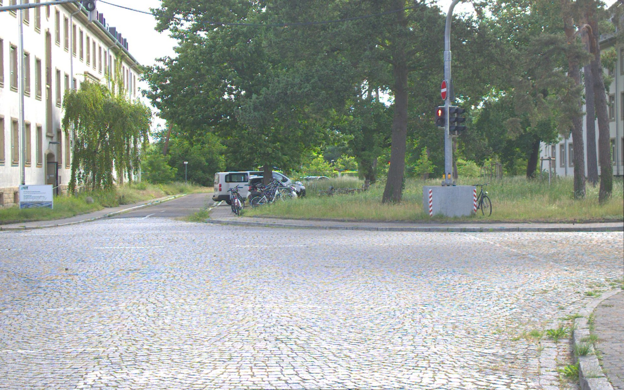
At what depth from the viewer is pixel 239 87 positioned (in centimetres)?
5136

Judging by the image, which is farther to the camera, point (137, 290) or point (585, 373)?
point (137, 290)

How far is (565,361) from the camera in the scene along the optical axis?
939cm

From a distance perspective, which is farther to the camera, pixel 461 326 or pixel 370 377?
pixel 461 326

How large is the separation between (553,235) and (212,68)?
27358 millimetres

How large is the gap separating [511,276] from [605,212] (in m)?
17.3

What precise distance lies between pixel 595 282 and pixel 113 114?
1963 inches

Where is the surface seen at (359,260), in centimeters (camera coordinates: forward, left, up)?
(1951, -88, -120)

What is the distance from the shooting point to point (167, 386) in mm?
7933

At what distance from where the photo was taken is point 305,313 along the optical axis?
1207 cm

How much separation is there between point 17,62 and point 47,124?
23.4 feet

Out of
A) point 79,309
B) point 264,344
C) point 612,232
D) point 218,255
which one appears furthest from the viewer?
point 612,232

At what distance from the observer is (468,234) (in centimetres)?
2672

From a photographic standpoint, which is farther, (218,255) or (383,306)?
(218,255)

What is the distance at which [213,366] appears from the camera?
8.81 metres

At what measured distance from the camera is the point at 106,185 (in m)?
64.6

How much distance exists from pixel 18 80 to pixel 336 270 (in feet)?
120

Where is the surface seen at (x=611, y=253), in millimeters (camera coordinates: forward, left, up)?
(21183, -5737, -1181)

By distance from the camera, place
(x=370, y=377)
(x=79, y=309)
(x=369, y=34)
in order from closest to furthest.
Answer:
(x=370, y=377) → (x=79, y=309) → (x=369, y=34)

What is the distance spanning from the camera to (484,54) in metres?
35.9

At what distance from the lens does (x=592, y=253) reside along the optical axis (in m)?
21.2

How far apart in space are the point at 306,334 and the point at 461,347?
5.01ft

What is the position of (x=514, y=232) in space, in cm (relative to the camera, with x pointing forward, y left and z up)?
(2828, -519, -104)
